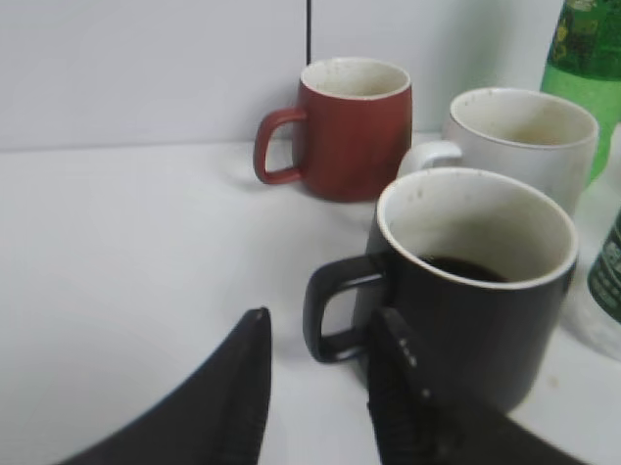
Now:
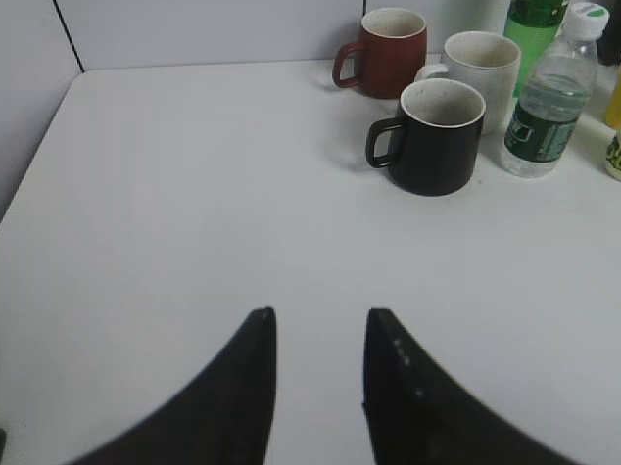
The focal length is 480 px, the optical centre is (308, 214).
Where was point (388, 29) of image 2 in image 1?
[346, 87]
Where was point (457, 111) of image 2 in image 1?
[497, 231]
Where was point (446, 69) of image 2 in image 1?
[458, 150]
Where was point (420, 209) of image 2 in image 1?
out of view
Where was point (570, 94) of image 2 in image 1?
out of view
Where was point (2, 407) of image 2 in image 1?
out of view
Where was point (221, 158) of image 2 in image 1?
[1, 335]
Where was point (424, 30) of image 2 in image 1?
[408, 89]
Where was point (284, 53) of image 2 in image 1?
[185, 131]
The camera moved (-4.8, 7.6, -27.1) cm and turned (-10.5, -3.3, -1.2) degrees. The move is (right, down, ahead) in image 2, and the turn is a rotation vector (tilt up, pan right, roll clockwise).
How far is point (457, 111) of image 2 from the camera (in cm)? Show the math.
Match in image 1: (497, 231)
Lens distortion: small
Without the rotation = (497, 231) rotated by (10.5, 3.3, 1.2) degrees = (532, 146)
Disparity in x = 532 - 457 = 75 px
Pixels from centre = 532 - 308 = 224 px
Depth = (focal length · move right - pixels from centre · move ahead) / disparity = (480 · (-4.8) - 224 · (-27.1)) / 75 = (-2304 - (-6070.4)) / 75 = 3766.4 / 75 = 50.2 cm
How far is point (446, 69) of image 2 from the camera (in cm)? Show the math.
Match in image 1: (458, 150)
Lens distortion: small
Without the rotation = (458, 150) rotated by (10.5, 3.3, 1.2) degrees = (499, 59)
Disparity in x = 499 - 446 = 53 px
Pixels from centre = 499 - 308 = 191 px
Depth = (focal length · move right - pixels from centre · move ahead) / disparity = (480 · (-4.8) - 191 · (-27.1)) / 53 = (-2304 - (-5176.1)) / 53 = 2872.1 / 53 = 54.2 cm
